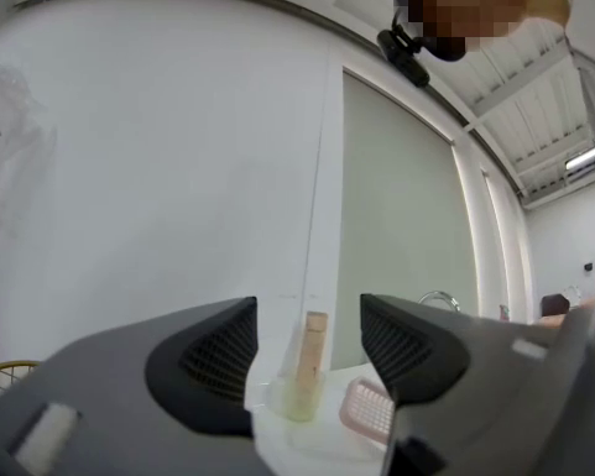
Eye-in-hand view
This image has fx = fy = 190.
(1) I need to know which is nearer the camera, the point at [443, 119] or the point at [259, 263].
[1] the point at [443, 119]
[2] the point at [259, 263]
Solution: 2
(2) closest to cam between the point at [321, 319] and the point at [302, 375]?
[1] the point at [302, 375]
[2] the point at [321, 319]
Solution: 1
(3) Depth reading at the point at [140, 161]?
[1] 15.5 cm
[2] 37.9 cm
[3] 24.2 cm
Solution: 2
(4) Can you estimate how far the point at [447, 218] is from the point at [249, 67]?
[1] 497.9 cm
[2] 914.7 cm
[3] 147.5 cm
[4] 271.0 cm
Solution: 3
